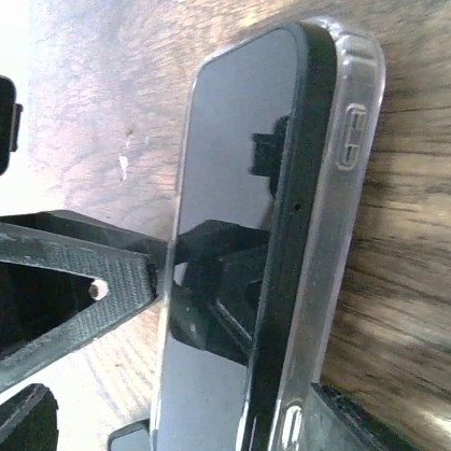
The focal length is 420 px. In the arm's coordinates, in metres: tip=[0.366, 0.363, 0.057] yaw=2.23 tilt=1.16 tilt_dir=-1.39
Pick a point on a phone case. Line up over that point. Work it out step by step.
Phone case: pixel (361, 78)
Where the gripper would land: (230, 401)
Gap right in the image ≈ 0.030 m
Gap up in the image ≈ 0.068 m
Image right, in the arm's axes = (cos(yaw), sin(yaw)) = (cos(2.23), sin(2.23)) = (-0.612, 0.790)
Image up, in the arm's axes = (-sin(yaw), cos(yaw)) = (-0.790, -0.612)
Move = gap right × image right + gap up × image up = 0.030 × (-0.612, 0.790) + 0.068 × (-0.790, -0.612) = (-0.072, -0.018) m
Target = tip + move = (0.366, 0.363) + (-0.072, -0.018) = (0.294, 0.345) m
Distance to move = √((-0.072)² + (-0.018)²) = 0.074 m
Lined up before the move (within 0.02 m)? 0.074 ≥ 0.02, so no
